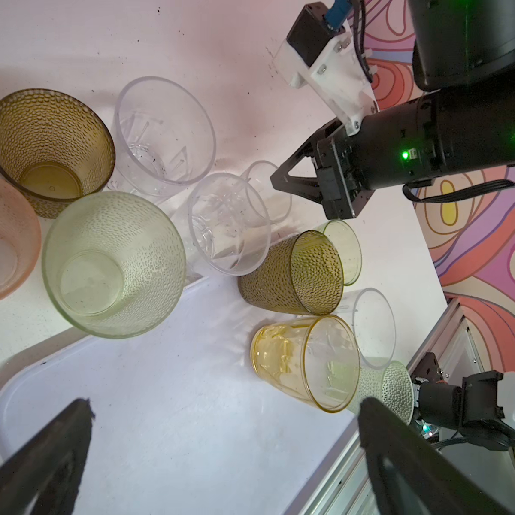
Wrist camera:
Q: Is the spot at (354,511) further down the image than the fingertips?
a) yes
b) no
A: a)
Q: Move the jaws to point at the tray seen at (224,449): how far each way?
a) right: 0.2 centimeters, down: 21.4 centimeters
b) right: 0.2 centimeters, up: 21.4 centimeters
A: a)
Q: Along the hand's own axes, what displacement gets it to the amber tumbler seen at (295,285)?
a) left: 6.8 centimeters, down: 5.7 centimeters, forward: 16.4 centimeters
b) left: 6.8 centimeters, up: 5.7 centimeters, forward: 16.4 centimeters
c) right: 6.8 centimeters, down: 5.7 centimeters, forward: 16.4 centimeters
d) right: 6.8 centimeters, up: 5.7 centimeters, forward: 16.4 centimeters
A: c)
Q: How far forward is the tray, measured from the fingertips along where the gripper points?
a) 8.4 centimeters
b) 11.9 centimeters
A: b)
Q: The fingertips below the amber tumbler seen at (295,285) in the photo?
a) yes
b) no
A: a)
